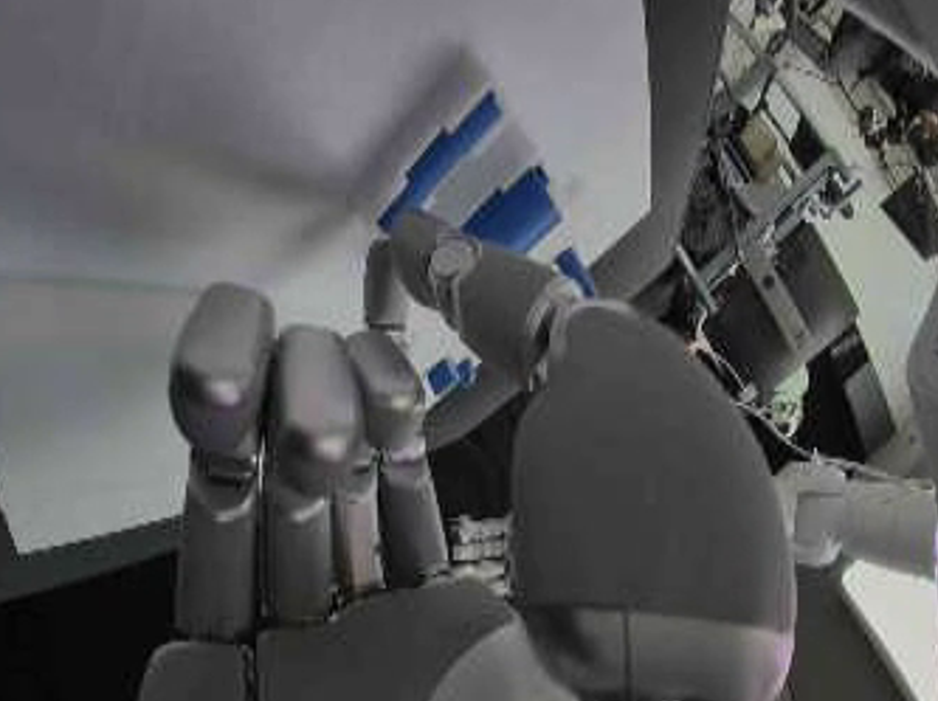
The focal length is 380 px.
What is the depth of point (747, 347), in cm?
105.2
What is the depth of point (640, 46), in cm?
13.1
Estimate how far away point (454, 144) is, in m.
0.11
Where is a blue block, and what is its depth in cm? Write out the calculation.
Pixel: (516, 215)
Edges: (497, 194), (540, 237)
Size in pixels = sqrt((540 - 497)**2 + (237 - 194)**2) = 61 px
Real size ~ 2.2 cm
Depth = focal length * real size / size in pixels = 380 * 2.2 / 61 = 13.7 cm
